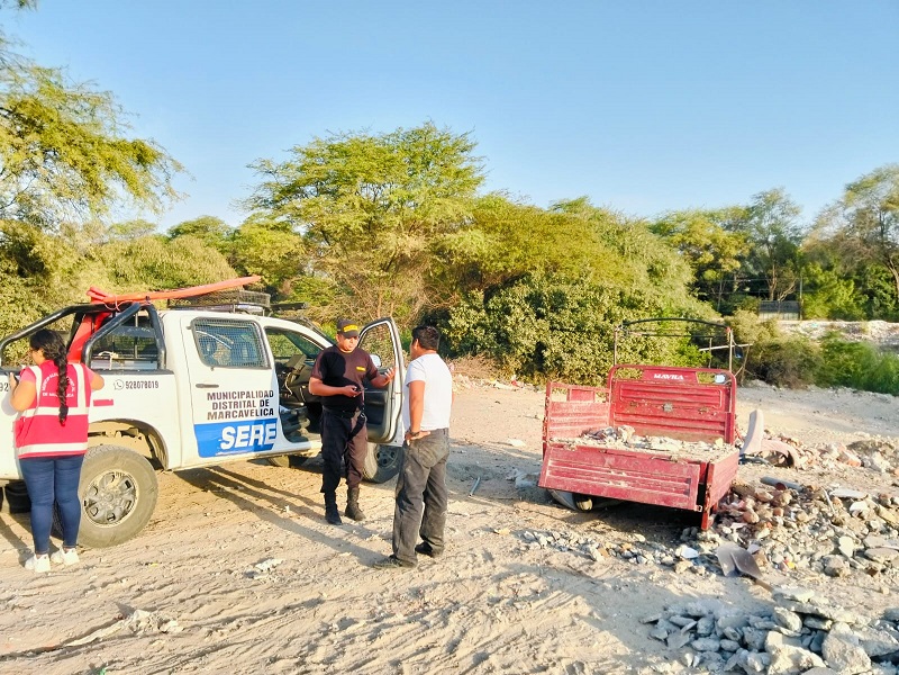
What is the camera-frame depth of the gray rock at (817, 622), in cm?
361.8
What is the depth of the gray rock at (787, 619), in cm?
365.2
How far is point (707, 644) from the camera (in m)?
3.689
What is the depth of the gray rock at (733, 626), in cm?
382.0
